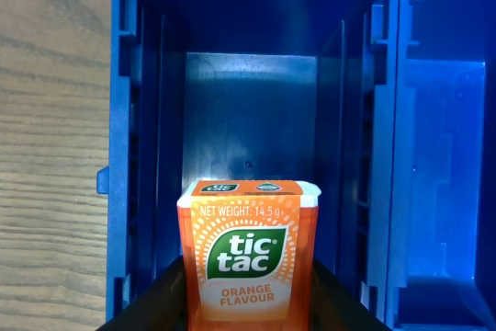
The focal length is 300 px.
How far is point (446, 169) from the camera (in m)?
0.180
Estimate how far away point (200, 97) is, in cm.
18.1
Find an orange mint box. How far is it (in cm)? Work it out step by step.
Position in the image: (247, 219)
Edge pixels: (184, 255), (312, 255)
Apparent size = 312 - 184 = 128 px
Real size ~ 3.3 cm
Distance from the camera = focal length * real size / apparent size = 300 * 3.3 / 128 = 7.7 cm
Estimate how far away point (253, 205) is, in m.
0.072
